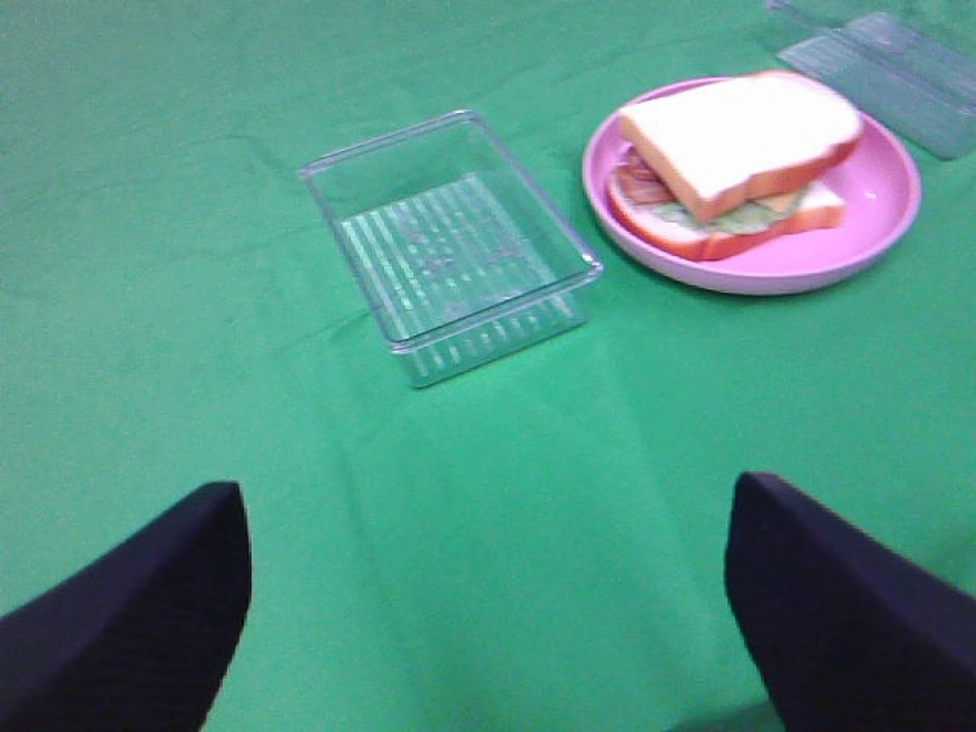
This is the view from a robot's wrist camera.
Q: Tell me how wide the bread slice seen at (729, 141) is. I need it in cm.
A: roughly 13.5 centimeters
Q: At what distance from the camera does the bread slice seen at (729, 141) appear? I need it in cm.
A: Depth: 48.0 centimeters.
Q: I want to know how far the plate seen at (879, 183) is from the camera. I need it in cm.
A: That's 50.8 centimeters.
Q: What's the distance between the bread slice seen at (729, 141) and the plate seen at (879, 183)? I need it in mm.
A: I get 114 millimeters.
